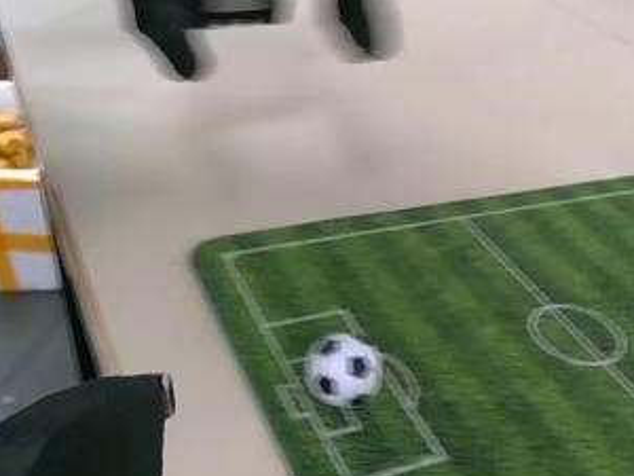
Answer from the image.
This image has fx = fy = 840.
Operator: What's the range from the camera to point [417, 138], in cm? Reply in plain English.
Robot: The camera is 44.2cm from point [417, 138].
Operator: What is the distance between the camera and point [265, 123], in cm? Reply in plain English.
Robot: It's roughly 44.8cm from the lens.
Operator: distance from camera to point [206, 3], in cm? Reply in plain English.
Robot: 34.8cm, roughly.
Operator: How far is point [98, 92] from me, looking through this camera, in cm? Reply in plain English.
Robot: 47.1cm, roughly.
Operator: Tell me whether point [159, 424] is closer to the camera than point [575, 195]. Return a boolean.
Robot: True
